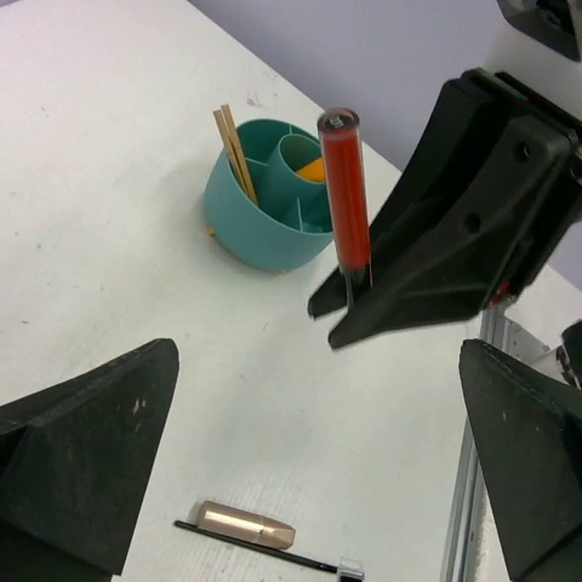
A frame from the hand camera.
**Left or right of the claw is the wooden sticks seen at x=237, y=150?**
left

**The teal container seen at x=257, y=223 - right of the hand or not? (yes/no)**
no

**What left-right shift would put the TCP in line with the orange wedge seen at x=311, y=170?**
left 0.019 meters

**How far ahead along the tool axis is the teal container seen at x=257, y=223 from the TCP?**
0.254 meters

